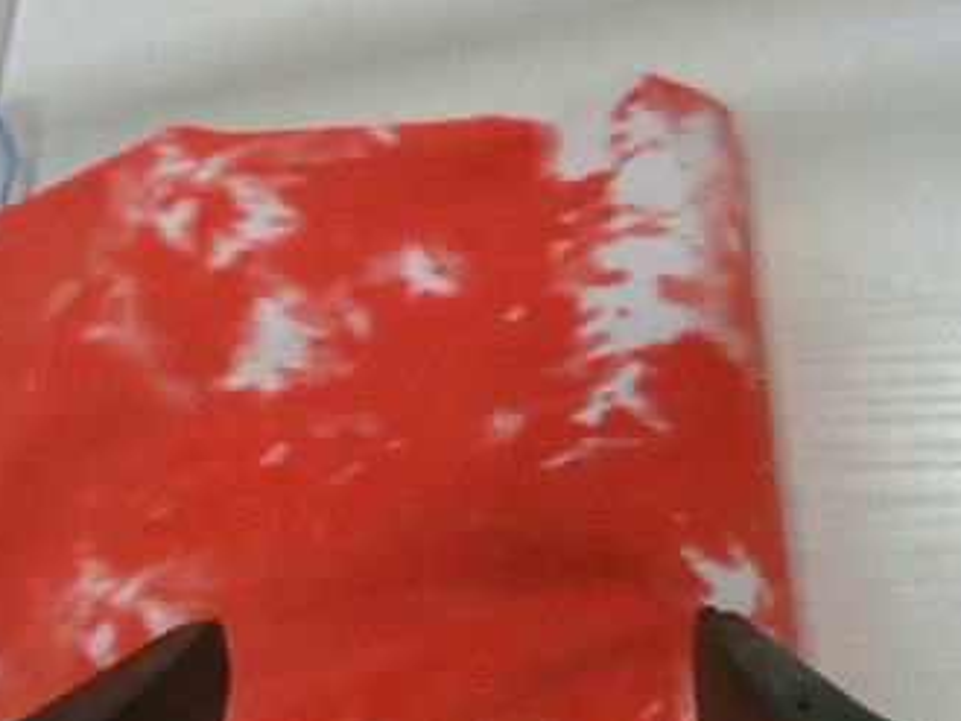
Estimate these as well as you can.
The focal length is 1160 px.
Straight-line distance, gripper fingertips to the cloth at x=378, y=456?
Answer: 9.6cm
